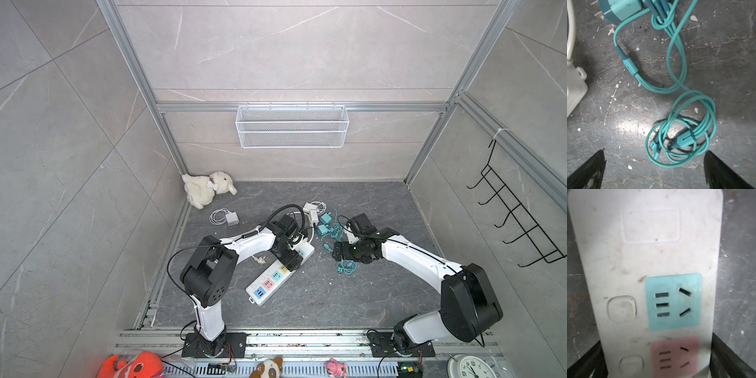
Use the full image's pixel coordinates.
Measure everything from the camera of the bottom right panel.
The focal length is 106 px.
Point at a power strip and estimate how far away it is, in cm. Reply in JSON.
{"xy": [645, 257], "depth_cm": 5.8}
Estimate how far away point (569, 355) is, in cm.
10.9
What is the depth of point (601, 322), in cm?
6.4
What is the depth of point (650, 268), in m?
0.060
